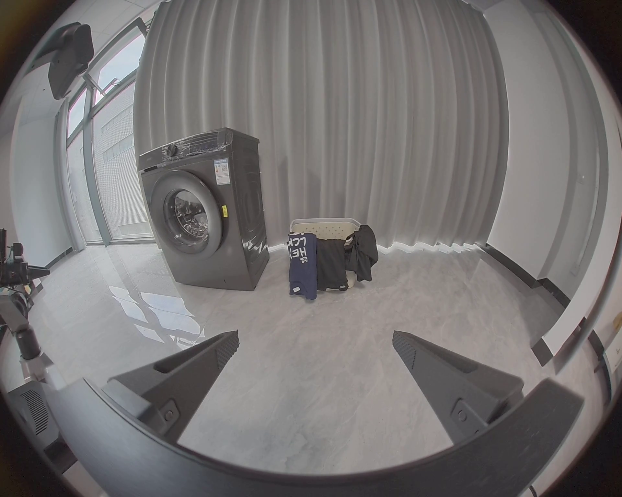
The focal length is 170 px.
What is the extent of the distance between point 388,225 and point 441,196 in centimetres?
54.6

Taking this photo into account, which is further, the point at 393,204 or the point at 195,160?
the point at 393,204

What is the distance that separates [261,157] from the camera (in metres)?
1.08

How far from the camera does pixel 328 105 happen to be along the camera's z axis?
0.91 meters

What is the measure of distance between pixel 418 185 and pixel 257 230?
1.25 m

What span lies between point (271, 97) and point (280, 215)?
0.89 metres

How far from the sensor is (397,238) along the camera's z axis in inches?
55.18

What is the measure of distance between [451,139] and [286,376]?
6.046 feet

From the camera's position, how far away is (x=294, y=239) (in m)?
0.76

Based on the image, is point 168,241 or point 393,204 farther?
point 393,204

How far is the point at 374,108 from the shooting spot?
35.78 inches

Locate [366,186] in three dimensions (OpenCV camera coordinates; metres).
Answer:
(0.412, -0.463, 1.195)

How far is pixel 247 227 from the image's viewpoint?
0.84 meters

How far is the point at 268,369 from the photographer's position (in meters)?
0.55

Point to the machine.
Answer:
[201,213]

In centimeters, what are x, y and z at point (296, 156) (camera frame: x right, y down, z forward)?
(-10.6, -64.6, 110.5)

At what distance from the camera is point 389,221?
4.236 feet
